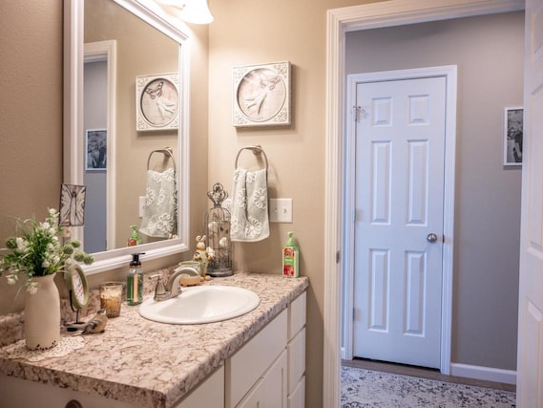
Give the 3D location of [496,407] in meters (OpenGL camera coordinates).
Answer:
(1.37, -1.24, -2.31)

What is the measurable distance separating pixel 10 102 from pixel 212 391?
37.2 inches

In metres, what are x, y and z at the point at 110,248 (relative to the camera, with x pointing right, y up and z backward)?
(-0.59, -0.16, -1.36)

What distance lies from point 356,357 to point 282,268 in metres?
1.49

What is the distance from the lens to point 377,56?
9.29 ft

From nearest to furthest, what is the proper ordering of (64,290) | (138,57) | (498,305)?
(64,290)
(138,57)
(498,305)

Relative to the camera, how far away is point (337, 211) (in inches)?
73.2

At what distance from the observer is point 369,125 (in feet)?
9.38

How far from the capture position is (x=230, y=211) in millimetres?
1997

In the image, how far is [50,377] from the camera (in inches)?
33.8

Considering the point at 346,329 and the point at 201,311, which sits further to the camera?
the point at 346,329

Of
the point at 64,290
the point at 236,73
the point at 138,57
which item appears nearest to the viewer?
the point at 64,290

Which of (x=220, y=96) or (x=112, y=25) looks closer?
(x=112, y=25)

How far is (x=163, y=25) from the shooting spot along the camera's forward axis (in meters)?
1.65

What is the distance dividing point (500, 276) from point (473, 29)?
1.70 m

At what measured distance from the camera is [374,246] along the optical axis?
2.87 metres

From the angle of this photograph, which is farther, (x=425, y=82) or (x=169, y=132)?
(x=425, y=82)

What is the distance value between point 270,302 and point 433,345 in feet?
6.23

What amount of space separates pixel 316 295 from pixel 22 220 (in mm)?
1328

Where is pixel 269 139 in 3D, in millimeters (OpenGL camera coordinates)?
(-10, 338, -1959)

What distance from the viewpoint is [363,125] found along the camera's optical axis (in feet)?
9.43

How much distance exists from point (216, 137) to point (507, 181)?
197 cm

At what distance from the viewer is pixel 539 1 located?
1.35m
